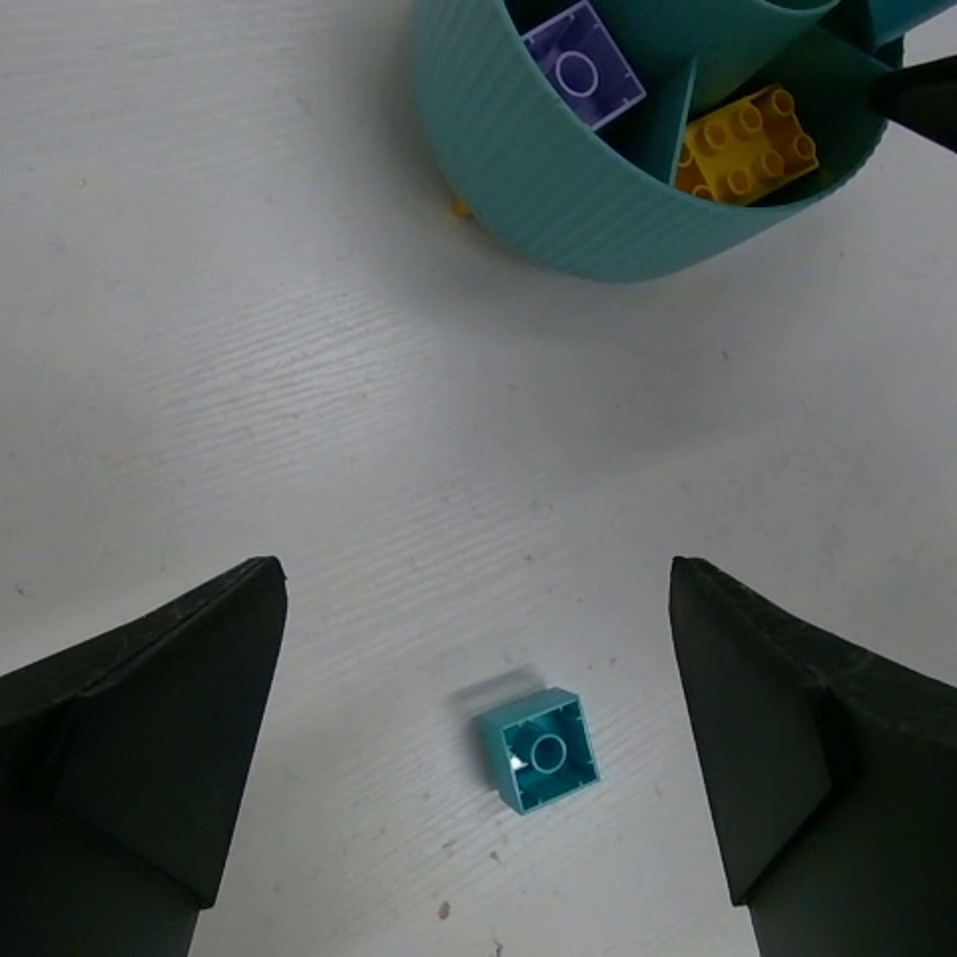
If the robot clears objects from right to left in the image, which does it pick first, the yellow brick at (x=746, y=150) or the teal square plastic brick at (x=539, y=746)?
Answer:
the yellow brick
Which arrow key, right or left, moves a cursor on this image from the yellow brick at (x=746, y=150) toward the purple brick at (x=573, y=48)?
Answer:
left
